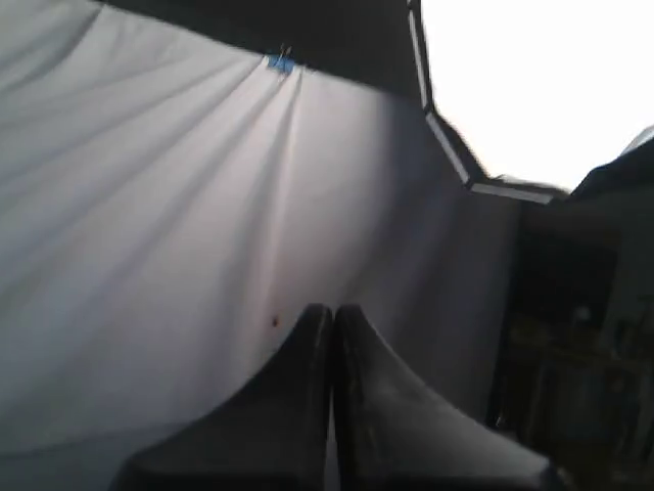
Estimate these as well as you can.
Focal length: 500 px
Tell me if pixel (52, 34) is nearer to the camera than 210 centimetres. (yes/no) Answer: yes
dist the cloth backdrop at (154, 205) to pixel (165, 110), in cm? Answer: 17.6 centimetres
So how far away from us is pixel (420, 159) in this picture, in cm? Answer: 101.6 centimetres
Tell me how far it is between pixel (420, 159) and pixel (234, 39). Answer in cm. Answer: 43.5 centimetres
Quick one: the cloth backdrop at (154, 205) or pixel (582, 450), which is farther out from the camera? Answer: pixel (582, 450)
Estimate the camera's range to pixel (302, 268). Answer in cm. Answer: 99.6 centimetres
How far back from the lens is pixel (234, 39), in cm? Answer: 98.8 centimetres
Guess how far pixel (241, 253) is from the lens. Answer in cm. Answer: 97.7 centimetres
